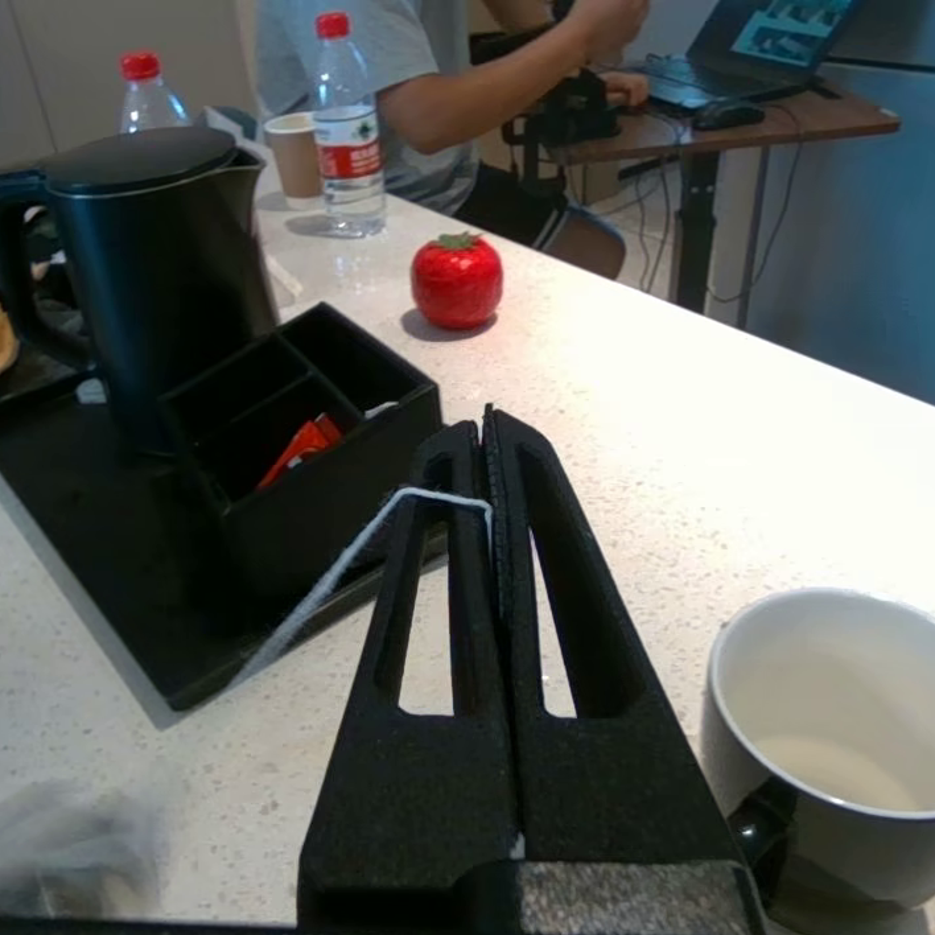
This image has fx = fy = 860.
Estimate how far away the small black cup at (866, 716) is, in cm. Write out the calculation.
Real span ≈ 9.8 cm
Edges: (817, 889), (899, 604)
Span in pixels = sqrt((899 - 817)^2 + (889 - 604)^2) = 297 px
Distance from the camera = focal length * real span / span in pixels = 860 * 9.8 / 297 = 28.4 cm
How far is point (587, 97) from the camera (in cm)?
129.0
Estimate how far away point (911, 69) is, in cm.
141.7
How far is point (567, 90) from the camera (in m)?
1.285
